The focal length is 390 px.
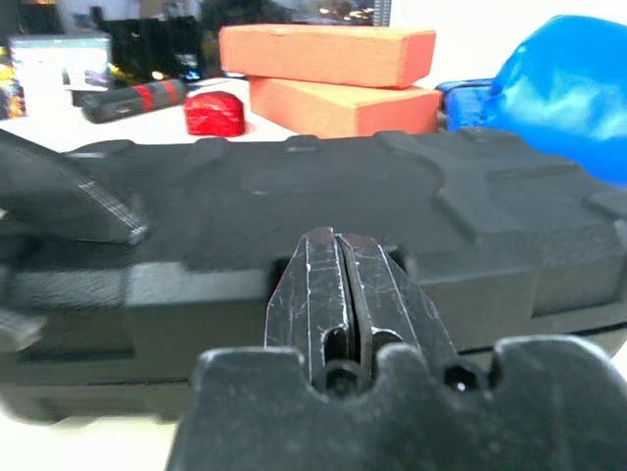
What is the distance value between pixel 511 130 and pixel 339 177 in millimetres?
133

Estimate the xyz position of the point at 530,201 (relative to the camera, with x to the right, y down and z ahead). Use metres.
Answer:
(0.083, -0.012, 0.143)

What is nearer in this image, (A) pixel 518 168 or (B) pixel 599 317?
(B) pixel 599 317

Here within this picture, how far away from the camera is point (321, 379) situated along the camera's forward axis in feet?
0.188

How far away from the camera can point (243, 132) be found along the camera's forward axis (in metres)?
0.441

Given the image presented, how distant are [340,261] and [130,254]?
67 mm

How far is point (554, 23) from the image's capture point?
0.220m

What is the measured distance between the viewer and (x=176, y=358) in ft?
0.375

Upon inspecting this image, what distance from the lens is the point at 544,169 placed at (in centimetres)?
16.8

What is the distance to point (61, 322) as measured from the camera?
0.107 meters

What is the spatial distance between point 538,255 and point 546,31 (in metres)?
0.175

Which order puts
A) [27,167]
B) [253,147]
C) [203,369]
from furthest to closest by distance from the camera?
[253,147] → [27,167] → [203,369]

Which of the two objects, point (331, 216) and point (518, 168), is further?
point (518, 168)

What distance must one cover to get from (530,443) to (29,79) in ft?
2.850

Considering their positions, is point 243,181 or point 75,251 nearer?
point 75,251

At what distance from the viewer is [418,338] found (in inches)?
2.47

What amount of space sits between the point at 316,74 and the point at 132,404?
350 mm

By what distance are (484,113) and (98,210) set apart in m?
0.240

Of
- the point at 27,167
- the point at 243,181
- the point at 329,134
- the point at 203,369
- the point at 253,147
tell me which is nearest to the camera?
the point at 203,369

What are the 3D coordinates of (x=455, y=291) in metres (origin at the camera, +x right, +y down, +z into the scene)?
(0.043, 0.017, 0.113)

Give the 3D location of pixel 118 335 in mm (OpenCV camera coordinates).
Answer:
(-54, 29, 110)

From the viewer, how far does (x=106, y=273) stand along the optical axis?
0.110 metres

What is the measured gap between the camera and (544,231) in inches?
4.93
